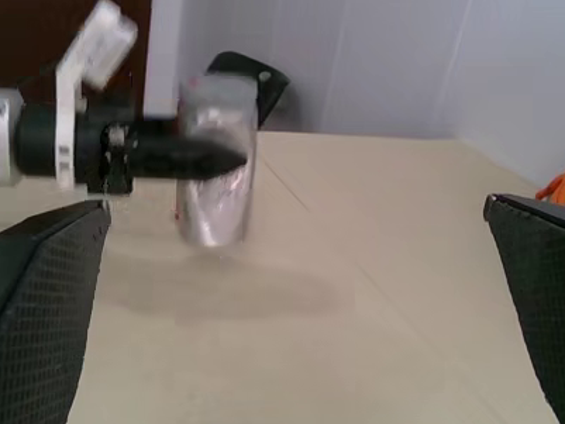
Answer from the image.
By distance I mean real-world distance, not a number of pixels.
what is distance between pixel x=179, y=114 and pixel x=197, y=323 -> 5.3 inches
How far is pixel x=150, y=313 from me, looking through this camera? -> 13.9 inches
Pixel x=285, y=400: more than 16 inches from the lens or not? (yes/no) -> No
Who's closer to the camera, pixel x=95, y=213 or pixel x=179, y=114? -> Pixel x=95, y=213
Compared with pixel x=400, y=368, is pixel x=374, y=304 farther from the camera? (yes/no) -> Yes
Tell me the distance between the camera and pixel x=197, y=323. -> 14.0 inches
